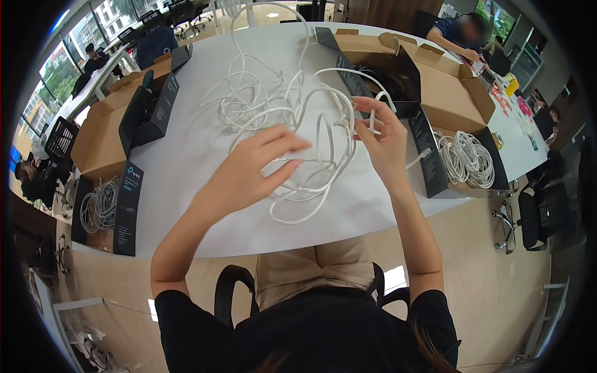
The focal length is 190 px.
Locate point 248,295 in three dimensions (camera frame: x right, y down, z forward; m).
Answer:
(-0.188, 0.385, 0.566)

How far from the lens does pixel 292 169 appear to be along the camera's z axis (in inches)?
8.89

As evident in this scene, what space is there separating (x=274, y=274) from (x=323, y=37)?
33.27 inches

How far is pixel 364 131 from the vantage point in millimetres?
250

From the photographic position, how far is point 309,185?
375 millimetres

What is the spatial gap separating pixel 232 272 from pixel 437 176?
1.870ft

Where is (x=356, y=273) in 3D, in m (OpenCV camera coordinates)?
(0.156, 0.253, 0.488)

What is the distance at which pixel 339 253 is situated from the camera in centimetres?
52.5

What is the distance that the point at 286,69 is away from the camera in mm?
506

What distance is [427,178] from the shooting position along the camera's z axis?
1.236 ft

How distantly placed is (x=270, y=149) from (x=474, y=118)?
2.204 feet

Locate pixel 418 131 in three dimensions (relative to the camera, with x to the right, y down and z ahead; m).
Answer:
(0.299, -0.139, 0.411)

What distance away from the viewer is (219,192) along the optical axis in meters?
0.19

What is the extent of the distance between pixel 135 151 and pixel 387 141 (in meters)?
0.65

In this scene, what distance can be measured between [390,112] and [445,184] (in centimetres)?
22.0

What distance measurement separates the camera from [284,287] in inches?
18.09

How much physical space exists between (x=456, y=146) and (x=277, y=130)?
0.46 m

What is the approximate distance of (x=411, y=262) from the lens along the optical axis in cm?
29.8
